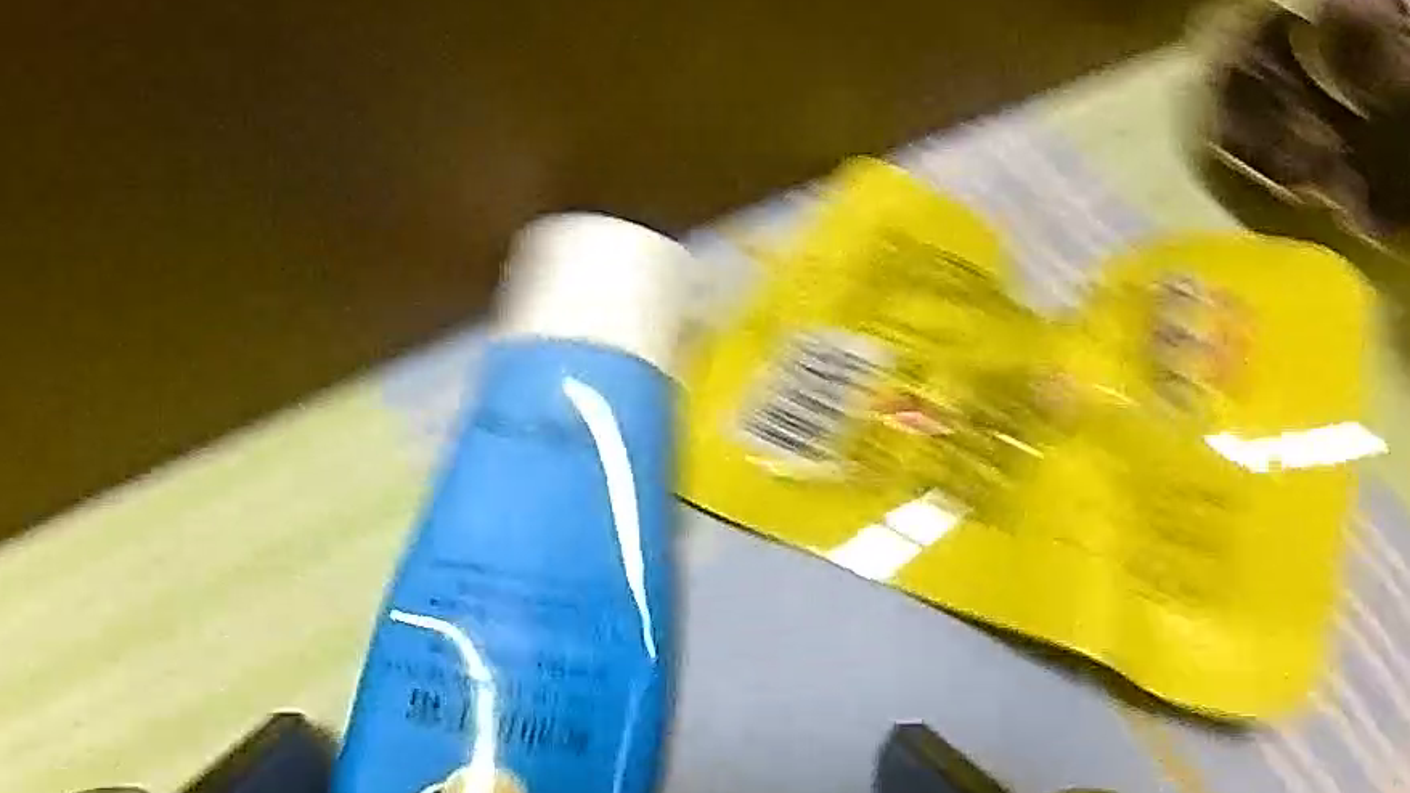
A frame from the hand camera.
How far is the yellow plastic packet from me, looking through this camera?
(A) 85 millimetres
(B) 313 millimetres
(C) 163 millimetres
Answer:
(C) 163 millimetres
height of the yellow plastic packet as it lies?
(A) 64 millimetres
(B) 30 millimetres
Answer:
(B) 30 millimetres
